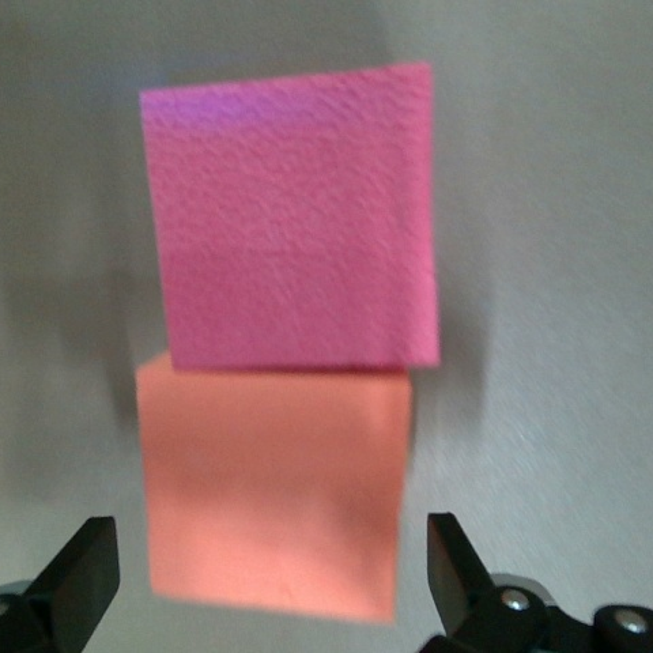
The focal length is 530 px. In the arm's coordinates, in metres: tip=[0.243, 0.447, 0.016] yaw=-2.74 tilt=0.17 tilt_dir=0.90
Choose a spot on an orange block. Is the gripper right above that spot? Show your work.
Orange block: pixel (272, 490)
Spot straight below the gripper: (273, 520)
Gap right in the picture: about 0.006 m
Gap up in the picture: about 0.025 m
Picture right, in the arm's axes = (cos(yaw), sin(yaw)) = (cos(-2.74), sin(-2.74)) = (-0.920, -0.391)
Picture up, in the arm's axes = (-sin(yaw), cos(yaw)) = (0.391, -0.920)
Move = gap right * picture right + gap up * picture up = 0.006 * (-0.920, -0.391) + 0.025 * (0.391, -0.920) = (0.004, -0.025) m
New position = tip + move = (0.243, 0.447) + (0.004, -0.025) = (0.247, 0.422) m
Distance to move = sqrt(0.004^2 + (-0.025)^2) = 0.025 m
Lined up (within 0.02 m)? 0.025 >= 0.02, so no
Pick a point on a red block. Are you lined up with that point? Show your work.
Red block: pixel (293, 219)
Spot straight below the gripper: (273, 520)
Gap right in the picture: about 0.014 m
Gap up in the picture: about 0.091 m
Picture right, in the arm's axes = (cos(yaw), sin(yaw)) = (cos(-2.74), sin(-2.74)) = (-0.920, -0.391)
Picture up, in the arm's axes = (-sin(yaw), cos(yaw)) = (0.391, -0.920)
Move = gap right * picture right + gap up * picture up = 0.014 * (-0.920, -0.391) + 0.091 * (0.391, -0.920) = (0.023, -0.089) m
New position = tip + move = (0.243, 0.447) + (0.023, -0.089) = (0.266, 0.358) m
Distance to move = sqrt(0.023^2 + (-0.089)^2) = 0.092 m
Lined up (within 0.02 m)? 0.092 >= 0.02, so no
